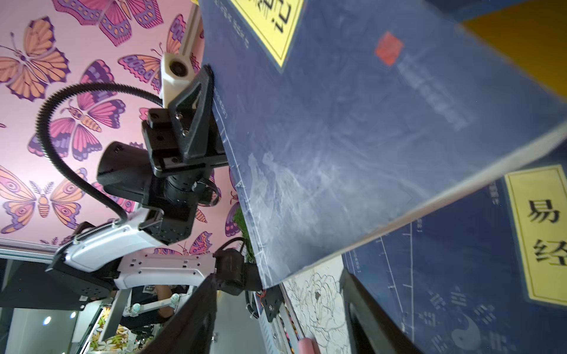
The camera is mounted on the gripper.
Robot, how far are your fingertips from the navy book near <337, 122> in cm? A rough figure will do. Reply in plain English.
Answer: That's about 7 centimeters.
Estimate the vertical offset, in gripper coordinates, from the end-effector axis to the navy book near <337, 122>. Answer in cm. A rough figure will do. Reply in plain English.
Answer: Go 7 centimeters up.
